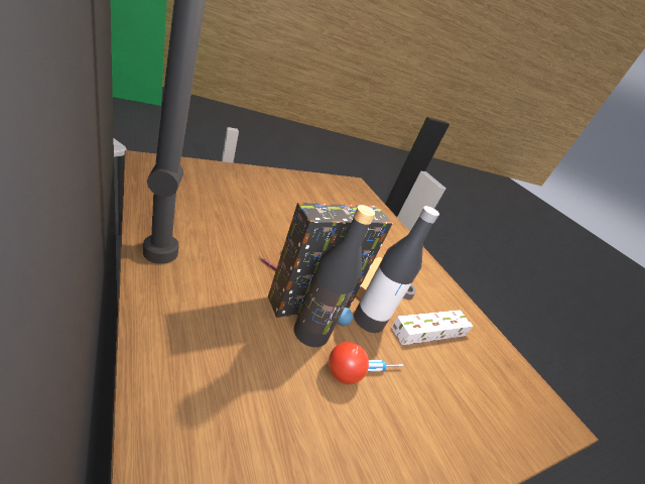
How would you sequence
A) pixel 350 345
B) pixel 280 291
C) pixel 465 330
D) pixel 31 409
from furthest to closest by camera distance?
pixel 465 330 → pixel 280 291 → pixel 350 345 → pixel 31 409

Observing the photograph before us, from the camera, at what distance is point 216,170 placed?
3.719 feet

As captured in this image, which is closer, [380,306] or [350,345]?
[350,345]

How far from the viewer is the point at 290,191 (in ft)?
3.88

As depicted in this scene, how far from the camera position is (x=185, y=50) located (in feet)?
1.70

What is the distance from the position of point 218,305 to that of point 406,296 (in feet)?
1.55

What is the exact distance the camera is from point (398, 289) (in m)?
0.69

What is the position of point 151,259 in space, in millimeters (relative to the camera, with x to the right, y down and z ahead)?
(-355, 37, 722)

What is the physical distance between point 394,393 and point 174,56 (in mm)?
684

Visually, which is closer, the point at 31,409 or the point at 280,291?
the point at 31,409

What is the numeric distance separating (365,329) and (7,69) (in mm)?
707

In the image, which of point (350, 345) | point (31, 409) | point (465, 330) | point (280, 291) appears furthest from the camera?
point (465, 330)

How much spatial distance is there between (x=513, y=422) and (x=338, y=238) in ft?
1.67

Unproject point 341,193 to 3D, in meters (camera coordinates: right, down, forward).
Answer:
(0.070, -0.183, 1.298)

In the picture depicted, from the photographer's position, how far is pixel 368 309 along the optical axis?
74.2cm

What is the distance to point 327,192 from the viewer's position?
1.27 m

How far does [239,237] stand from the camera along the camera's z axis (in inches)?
35.08

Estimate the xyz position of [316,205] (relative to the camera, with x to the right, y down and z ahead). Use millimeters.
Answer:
(-10, -67, 636)

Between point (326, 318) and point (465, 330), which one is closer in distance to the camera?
point (326, 318)

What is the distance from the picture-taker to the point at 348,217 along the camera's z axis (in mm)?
637

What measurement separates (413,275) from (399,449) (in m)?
0.30

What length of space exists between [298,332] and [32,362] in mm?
509

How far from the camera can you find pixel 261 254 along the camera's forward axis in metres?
0.86
